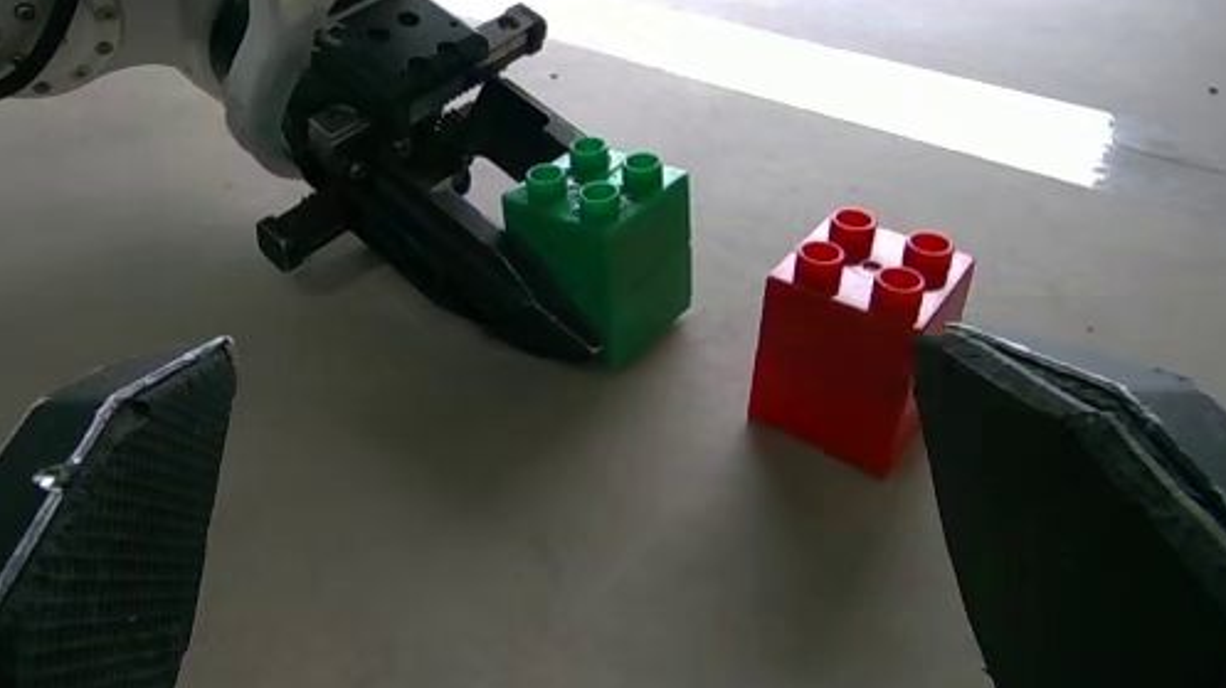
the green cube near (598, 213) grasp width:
3.9 centimeters
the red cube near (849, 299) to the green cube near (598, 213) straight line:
5.6 centimeters
